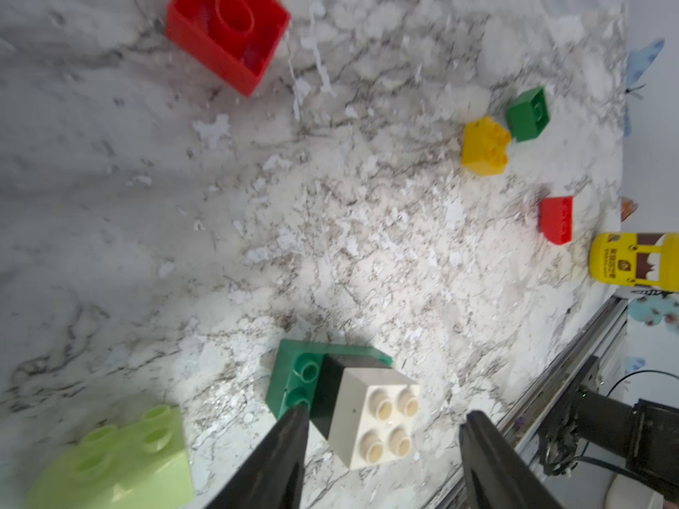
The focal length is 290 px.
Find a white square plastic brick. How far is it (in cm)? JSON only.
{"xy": [376, 400], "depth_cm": 11.9}
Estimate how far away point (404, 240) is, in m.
0.198
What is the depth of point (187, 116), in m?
0.118
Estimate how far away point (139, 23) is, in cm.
10.6
